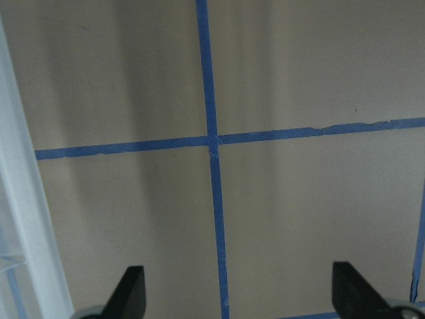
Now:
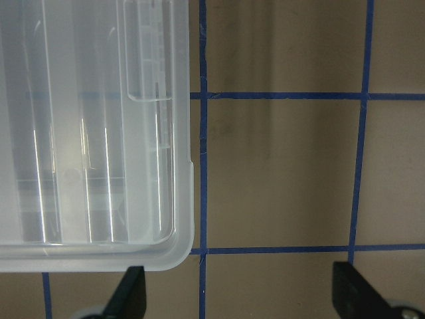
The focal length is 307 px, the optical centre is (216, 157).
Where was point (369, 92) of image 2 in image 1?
[219, 134]
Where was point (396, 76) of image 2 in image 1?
[257, 108]
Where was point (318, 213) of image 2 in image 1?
[174, 293]
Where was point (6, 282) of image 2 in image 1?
out of view
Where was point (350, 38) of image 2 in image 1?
[179, 59]
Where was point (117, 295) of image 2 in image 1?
on the gripper
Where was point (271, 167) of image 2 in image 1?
[98, 244]
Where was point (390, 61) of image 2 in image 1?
[244, 87]
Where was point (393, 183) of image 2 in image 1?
[271, 249]
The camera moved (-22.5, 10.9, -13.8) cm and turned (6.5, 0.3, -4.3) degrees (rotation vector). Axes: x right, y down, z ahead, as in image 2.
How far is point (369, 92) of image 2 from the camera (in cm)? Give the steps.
In image 1: (219, 134)
Lens distortion: small
With the camera's turn undone = (219, 134) rotated by (-6.5, -0.3, 4.3) degrees = (218, 169)
Parallax in x = 218 - 369 = -151 px
Pixels from centre = 218 - 216 = 2 px
Depth = (focal length * move right - pixels from centre * move ahead) / parallax = (307 * (-22.5) - 2 * (-13.8)) / (-151) = (-6907.5 - (-27.6)) / (-151) = -6879.9 / (-151) = 45.6 cm
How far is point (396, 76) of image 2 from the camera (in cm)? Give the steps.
In image 1: (257, 108)
Lens distortion: small
With the camera's turn undone = (257, 108) rotated by (-6.5, -0.3, 4.3) degrees = (257, 146)
Parallax in x = 257 - 396 = -139 px
Pixels from centre = 257 - 216 = 41 px
Depth = (focal length * move right - pixels from centre * move ahead) / parallax = (307 * (-22.5) - 41 * (-13.8)) / (-139) = (-6907.5 - (-565.8)) / (-139) = -6341.7 / (-139) = 45.6 cm
